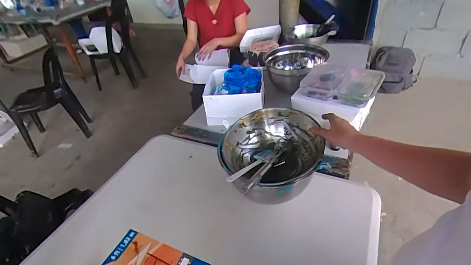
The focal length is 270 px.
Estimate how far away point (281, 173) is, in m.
0.624
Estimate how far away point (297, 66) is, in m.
1.019
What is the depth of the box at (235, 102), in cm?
101.1
